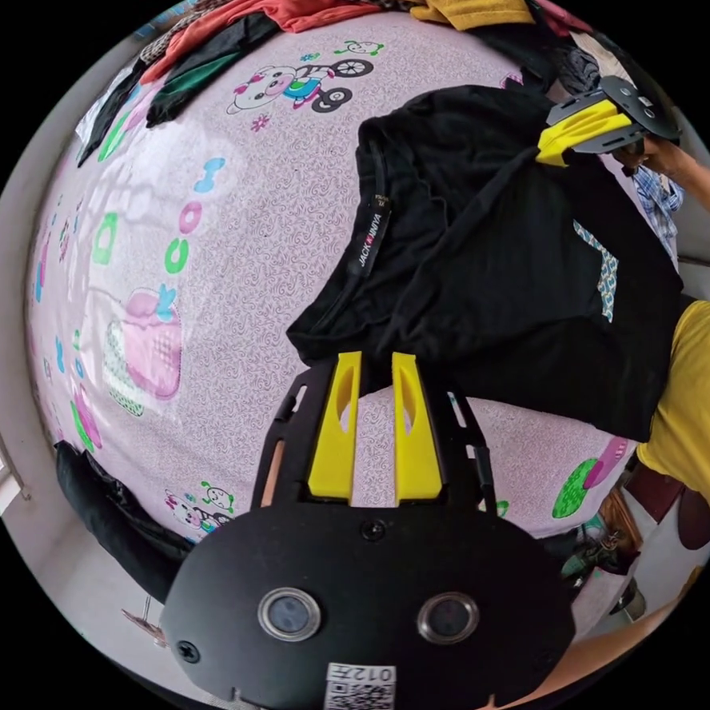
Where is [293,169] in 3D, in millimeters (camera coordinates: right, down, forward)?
(-84, -246, 233)

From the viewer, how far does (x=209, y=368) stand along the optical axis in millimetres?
298

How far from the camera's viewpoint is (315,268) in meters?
0.26

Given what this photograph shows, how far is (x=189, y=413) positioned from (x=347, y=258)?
351 millimetres

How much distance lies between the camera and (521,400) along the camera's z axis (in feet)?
0.88

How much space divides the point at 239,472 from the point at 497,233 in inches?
21.38

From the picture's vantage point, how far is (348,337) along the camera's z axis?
263 mm

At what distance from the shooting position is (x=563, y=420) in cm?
27.9

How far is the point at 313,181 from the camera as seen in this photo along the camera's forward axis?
0.24 m

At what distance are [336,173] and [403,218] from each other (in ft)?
0.36

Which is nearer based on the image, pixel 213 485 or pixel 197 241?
pixel 197 241

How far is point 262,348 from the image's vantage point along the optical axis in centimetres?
28.6

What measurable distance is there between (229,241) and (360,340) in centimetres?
22.5

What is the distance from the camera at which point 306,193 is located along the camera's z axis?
0.24 m

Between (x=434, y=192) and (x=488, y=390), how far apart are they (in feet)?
0.88

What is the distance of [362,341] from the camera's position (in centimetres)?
26.6

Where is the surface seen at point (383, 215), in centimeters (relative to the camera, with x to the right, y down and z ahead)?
(3.2, -16.6, 23.6)

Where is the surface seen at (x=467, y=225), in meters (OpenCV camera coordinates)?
(0.134, -0.158, 0.225)

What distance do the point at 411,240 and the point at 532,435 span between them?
1.181ft

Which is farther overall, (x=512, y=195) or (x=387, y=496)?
(x=387, y=496)

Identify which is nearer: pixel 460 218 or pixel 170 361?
pixel 460 218
